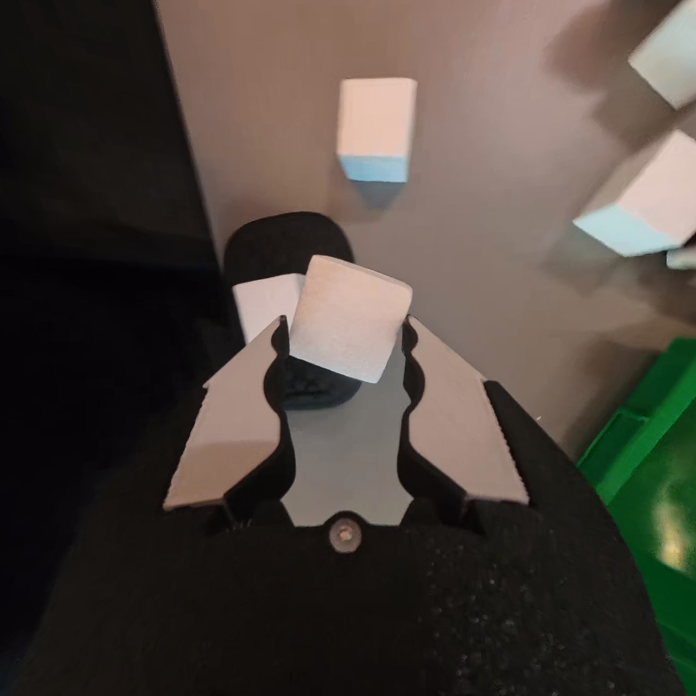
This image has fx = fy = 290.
Query: Tell me the distance between the camera and the spot at column 278, row 83. Report lengths in millimeters. Use a full sentence.
Result: From the look of it, the spot at column 278, row 83 is 254 mm from the camera.
Query: What's the camera-distance offset of the spot at column 628, row 210 beyond the spot at column 164, row 485, in millimeters? Use a full sentence.
Result: The range offset of the spot at column 628, row 210 beyond the spot at column 164, row 485 is 125 mm.
Query: Need depth of the spot at column 35, row 176 from the camera. Report lengths in millimeters. Use a full sentence.
Result: Looking through the camera, the spot at column 35, row 176 is about 188 mm away.
Query: At what distance from the camera does the spot at column 690, row 186 appear, in millimeters? Use a full sentence.
Result: From the look of it, the spot at column 690, row 186 is 180 mm from the camera.
Query: The spot at column 13, row 220 is how far from the camera, in millimeters? Use a full sentence.
Result: Looking through the camera, the spot at column 13, row 220 is about 179 mm away.
Query: Check whether the distance from the camera to the spot at column 334, row 232 exceeds 640 mm. Reply YES or NO.
Result: NO
Query: Find the distance between the spot at column 13, row 220 and the spot at column 35, row 176. Report lengths in millimeters. Use a full sentence.
Result: As the crow flies, the spot at column 13, row 220 to the spot at column 35, row 176 is 34 mm.
